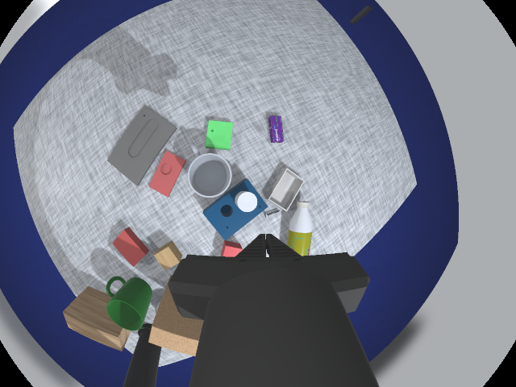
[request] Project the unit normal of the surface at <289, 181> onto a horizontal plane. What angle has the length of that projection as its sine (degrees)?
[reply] about 1 degree
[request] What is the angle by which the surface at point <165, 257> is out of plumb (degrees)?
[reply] about 90 degrees
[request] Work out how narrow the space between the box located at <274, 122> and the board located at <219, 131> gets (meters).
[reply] about 0.09 meters
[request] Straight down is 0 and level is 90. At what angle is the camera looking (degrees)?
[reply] about 14 degrees
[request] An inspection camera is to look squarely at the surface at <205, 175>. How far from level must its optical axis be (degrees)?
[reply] about 90 degrees
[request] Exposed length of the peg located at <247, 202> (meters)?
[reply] about 0.04 meters
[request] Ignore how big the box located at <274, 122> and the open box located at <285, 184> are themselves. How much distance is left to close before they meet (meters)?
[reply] about 0.06 meters
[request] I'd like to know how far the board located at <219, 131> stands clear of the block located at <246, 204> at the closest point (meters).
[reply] about 0.07 meters
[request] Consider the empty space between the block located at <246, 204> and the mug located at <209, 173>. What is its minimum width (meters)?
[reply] about 0.01 meters
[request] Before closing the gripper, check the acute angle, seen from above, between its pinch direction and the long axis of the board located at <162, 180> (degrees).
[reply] about 63 degrees
